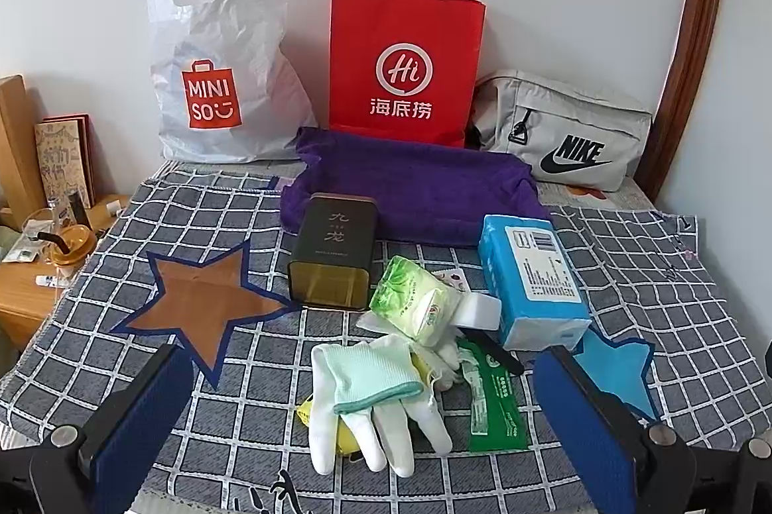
Suppose scene points in front of the lens get negative z values. Which object's z is the minimum of the two, the grey Nike pouch or the green-white tissue pack located at (414,299)? the grey Nike pouch
If you stood where the camera is, facing the same way, which way, right or left, would you turn your head to look straight at the grey Nike pouch? right
To move the green-white tissue pack located at (414,299) onto the spot of the grey Nike pouch by the shortest path, which way does it go in the image, left or right? right
